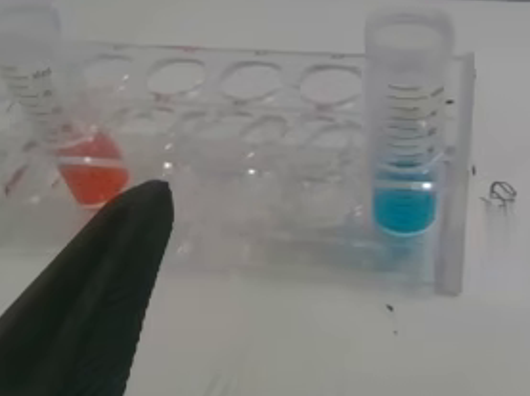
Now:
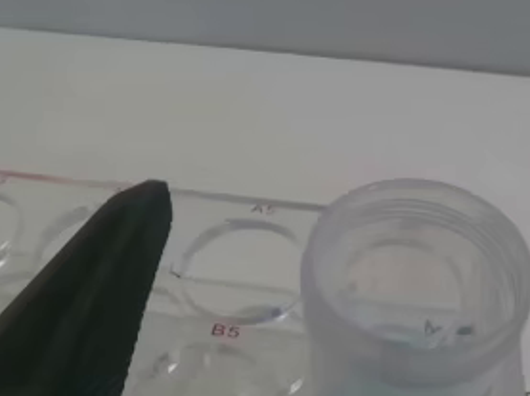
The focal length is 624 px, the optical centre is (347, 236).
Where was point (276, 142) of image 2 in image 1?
[336, 52]
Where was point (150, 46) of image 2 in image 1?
out of view
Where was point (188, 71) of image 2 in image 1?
[270, 10]
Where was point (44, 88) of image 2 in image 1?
[172, 26]
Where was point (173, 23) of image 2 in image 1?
out of view
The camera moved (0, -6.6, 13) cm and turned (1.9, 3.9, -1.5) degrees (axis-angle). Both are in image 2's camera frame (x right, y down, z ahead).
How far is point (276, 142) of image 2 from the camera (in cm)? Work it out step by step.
Same point in image 1: (336, 52)
Lens distortion: small
Without the rotation = (336, 52) rotated by (-1.9, -3.9, 1.5) degrees = (298, 73)
Disparity in y = 73 − 142 = -69 px
Pixels from centre = 73 − 236 = -163 px
Depth = (focal length × move down − pixels from centre × move ahead) ÷ disparity = (624 × (-6.6) − (-163) × 13) ÷ (-69) = (-4118.4 − (-2119)) ÷ (-69) = -1999.4 ÷ (-69) = 29.0 cm
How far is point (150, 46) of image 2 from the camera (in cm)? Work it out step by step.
Same point in image 1: out of view, so can't triangulate
Depth by eye ≈ 33.5 cm
